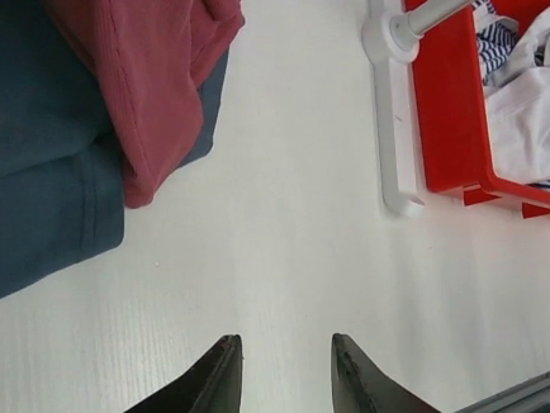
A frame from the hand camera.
Q1. whats the distance to the maroon cloth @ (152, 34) from the gripper fingers
Reply in plain English.
A1. I estimate 180 millimeters.

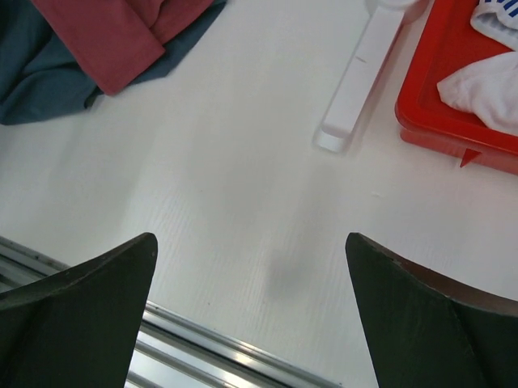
Q2. whats the distance to the maroon cloth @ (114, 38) from the gripper fingers
Reply in plain English.
A2. I estimate 316 millimeters.

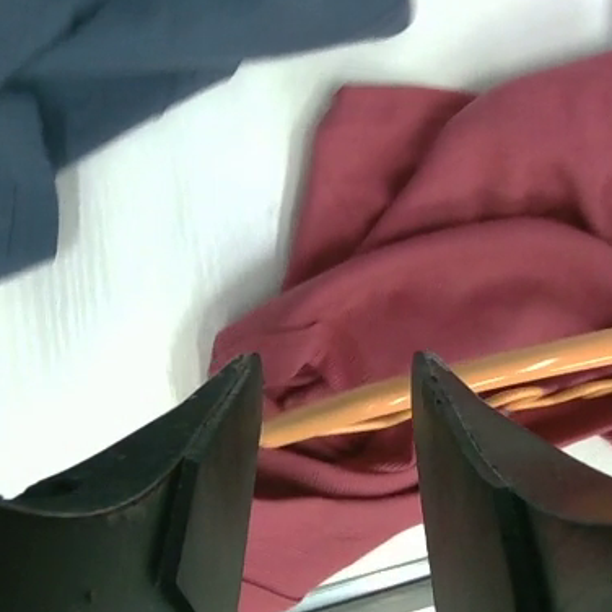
Q3. whats the distance to the maroon cloth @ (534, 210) from the gripper fingers
Reply in plain English.
A3. I estimate 185 millimeters.

